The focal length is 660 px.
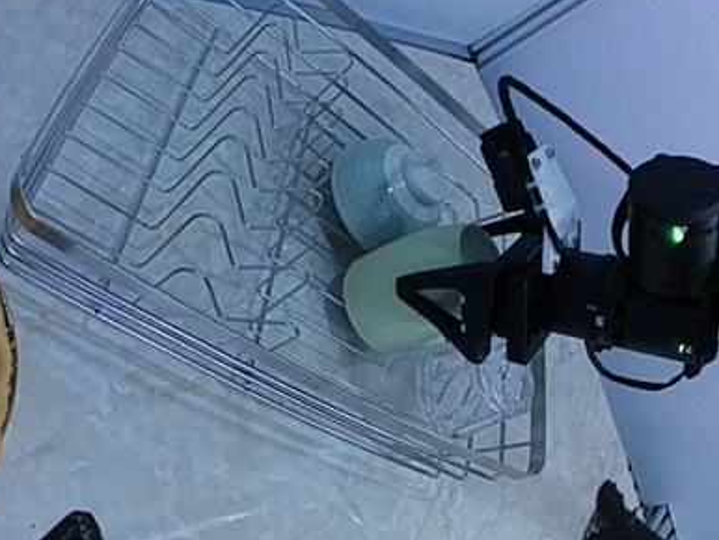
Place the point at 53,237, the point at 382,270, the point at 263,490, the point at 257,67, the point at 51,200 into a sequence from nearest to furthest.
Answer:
the point at 53,237
the point at 51,200
the point at 263,490
the point at 382,270
the point at 257,67

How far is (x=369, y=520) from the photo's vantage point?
1.555ft

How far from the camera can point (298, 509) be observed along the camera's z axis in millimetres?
434

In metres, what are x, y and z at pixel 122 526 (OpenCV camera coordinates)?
(-0.134, 0.149, 0.342)

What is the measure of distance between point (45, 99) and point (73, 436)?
223mm

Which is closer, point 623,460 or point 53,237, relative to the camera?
point 53,237

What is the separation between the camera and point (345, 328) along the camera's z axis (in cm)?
52.7

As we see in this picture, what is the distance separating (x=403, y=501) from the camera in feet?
1.654

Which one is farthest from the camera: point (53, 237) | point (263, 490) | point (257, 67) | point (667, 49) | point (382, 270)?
point (667, 49)

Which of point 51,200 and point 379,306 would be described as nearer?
point 51,200

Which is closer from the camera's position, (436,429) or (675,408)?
(436,429)

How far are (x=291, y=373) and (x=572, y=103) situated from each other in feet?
2.328

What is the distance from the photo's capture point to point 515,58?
3.107 ft

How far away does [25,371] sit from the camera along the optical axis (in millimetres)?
334

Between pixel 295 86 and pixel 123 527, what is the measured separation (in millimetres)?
411

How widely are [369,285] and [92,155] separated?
220 mm

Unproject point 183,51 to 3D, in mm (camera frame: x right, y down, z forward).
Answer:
(-144, -178, 504)

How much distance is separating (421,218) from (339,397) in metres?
0.176

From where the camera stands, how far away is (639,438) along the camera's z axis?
34.63 inches

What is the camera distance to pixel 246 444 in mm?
425

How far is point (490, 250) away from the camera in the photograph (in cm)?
45.2

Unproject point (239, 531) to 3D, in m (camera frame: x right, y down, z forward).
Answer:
(-0.075, 0.168, 0.394)

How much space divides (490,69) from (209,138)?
0.607 meters
